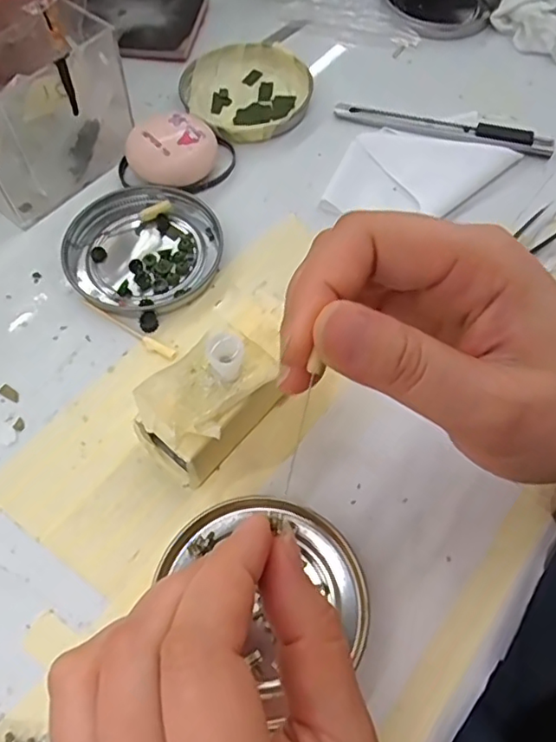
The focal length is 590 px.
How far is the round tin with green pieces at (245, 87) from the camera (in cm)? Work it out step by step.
Edge pixels: (178, 92), (312, 92)
Actual span ≈ 8.2 cm
Apparent span = 312 - 178 = 134 px
Distance from the camera = focal length · actual span / apparent span = 590 · 8.2 / 134 = 36.1 cm
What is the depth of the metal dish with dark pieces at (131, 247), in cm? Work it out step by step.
Edge pixels: (60, 251), (223, 251)
Actual span ≈ 8.4 cm
Apparent span = 223 - 60 = 163 px
Distance from the camera = focal length · actual span / apparent span = 590 · 8.4 / 163 = 30.4 cm
